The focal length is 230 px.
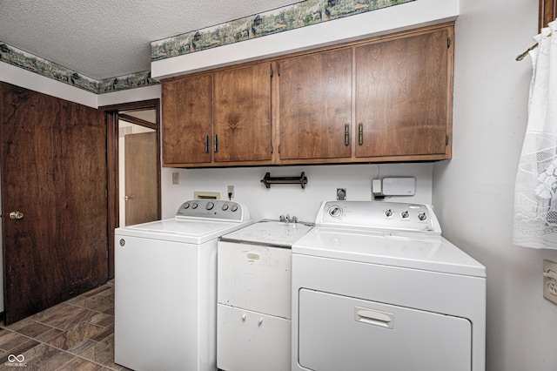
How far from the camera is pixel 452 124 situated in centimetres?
133

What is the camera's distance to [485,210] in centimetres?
100

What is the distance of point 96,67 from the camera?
2545 mm

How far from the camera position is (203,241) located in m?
1.38

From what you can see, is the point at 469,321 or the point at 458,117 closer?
the point at 469,321

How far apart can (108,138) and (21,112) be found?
31.4 inches

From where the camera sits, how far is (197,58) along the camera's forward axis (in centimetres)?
187

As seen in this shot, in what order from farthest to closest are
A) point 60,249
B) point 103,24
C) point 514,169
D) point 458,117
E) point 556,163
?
point 60,249 > point 103,24 > point 458,117 > point 514,169 > point 556,163

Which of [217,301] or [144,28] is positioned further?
[144,28]

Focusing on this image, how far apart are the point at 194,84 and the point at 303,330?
189 centimetres

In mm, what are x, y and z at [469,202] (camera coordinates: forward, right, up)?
(1139, 940, -84)

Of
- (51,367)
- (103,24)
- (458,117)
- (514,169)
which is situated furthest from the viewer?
(103,24)

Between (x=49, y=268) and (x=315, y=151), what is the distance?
2.81 m

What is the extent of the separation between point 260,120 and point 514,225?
1439 millimetres

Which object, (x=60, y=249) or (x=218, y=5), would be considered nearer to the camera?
(x=218, y=5)

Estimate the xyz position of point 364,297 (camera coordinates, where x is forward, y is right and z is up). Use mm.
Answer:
(1000, 370, -483)

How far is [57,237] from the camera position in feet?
7.65

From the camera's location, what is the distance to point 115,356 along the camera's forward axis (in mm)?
1590

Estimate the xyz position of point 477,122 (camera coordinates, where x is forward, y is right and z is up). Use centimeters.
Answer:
(108, 93, 29)

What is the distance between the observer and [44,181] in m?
2.22

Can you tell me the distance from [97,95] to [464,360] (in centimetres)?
402

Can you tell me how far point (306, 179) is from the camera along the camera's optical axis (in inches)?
74.9

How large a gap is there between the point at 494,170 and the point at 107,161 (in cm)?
352
